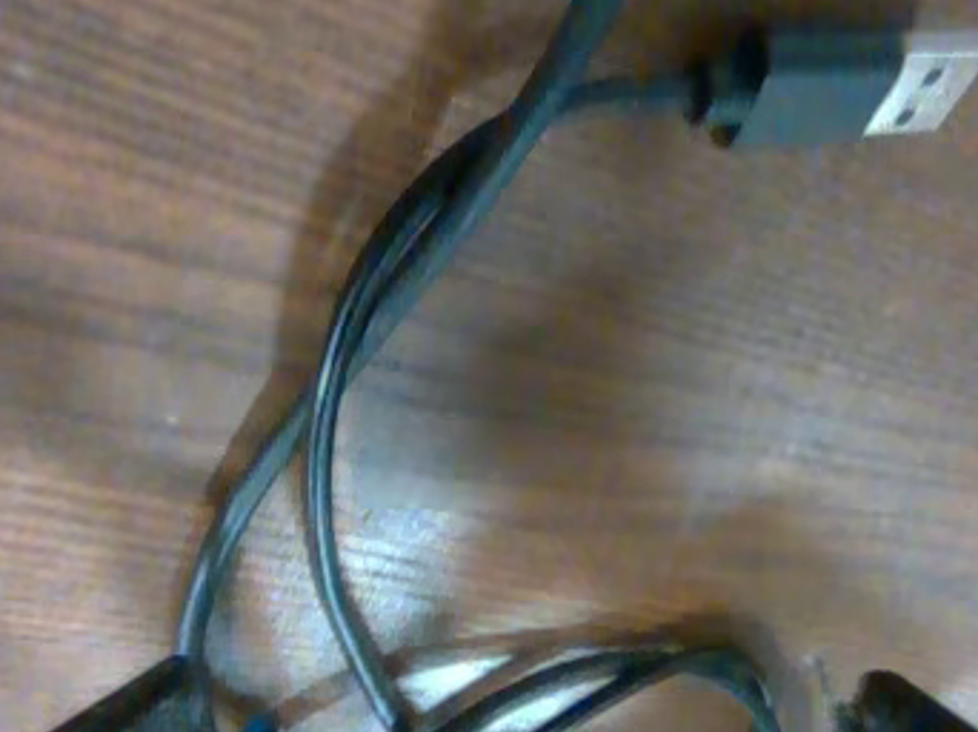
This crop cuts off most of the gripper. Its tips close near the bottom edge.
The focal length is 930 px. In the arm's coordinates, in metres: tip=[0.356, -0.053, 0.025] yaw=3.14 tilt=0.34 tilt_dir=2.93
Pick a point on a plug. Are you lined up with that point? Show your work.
Plug: pixel (816, 84)
Spot straight below the gripper: (451, 505)
Error right in the picture ≈ 0.041 m
Error up in the picture ≈ 0.054 m
Picture right, in the arm's axes = (cos(yaw), sin(yaw)) = (cos(3.14), sin(3.14)) = (-1.000, 0.002)
Picture up, in the arm's axes = (-sin(yaw), cos(yaw)) = (-0.002, -1.000)
Move = error right × picture right + error up × picture up = 0.041 × (-1.000, 0.002) + 0.054 × (-0.002, -1.000) = (-0.041, -0.054) m
Target = tip + move = (0.356, -0.053) + (-0.041, -0.054) = (0.315, -0.107) m
Length of the move = √((-0.041)² + (-0.054)²) = 0.068 m
Lined up (within 0.02 m)? 0.068 ≥ 0.02, so no
